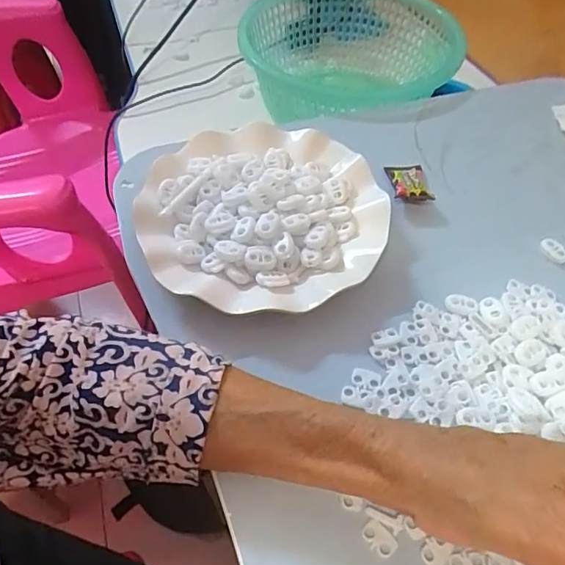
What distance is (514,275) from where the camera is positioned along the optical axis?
36.8 centimetres

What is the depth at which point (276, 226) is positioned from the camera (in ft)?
1.149

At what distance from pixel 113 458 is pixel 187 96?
0.509m

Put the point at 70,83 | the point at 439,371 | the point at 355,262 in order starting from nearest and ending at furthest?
the point at 439,371
the point at 355,262
the point at 70,83

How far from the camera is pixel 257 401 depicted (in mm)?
249

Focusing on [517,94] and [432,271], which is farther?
[517,94]

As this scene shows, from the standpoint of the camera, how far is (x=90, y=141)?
3.444 ft

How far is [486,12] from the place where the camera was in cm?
83.3

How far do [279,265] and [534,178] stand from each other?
0.249 metres

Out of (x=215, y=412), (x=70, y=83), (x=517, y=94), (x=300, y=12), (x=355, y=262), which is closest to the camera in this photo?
(x=215, y=412)

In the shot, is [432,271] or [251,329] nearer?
[251,329]

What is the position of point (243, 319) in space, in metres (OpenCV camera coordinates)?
(-0.025, 0.024, 0.317)

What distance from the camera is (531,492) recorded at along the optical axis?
0.192 m

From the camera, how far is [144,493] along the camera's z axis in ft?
3.128

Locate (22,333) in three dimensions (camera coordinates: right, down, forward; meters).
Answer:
(-0.142, 0.028, 0.266)

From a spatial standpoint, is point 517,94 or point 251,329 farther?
point 517,94

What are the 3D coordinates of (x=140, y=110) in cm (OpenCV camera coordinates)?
(-17.9, -21.7, 61.7)

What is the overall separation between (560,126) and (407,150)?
15.7 centimetres

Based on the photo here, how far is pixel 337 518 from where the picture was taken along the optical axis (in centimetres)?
26.5

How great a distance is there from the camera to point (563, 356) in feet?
1.039

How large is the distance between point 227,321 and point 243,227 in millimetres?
72

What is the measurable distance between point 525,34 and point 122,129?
0.704 metres

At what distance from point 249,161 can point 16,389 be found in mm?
238
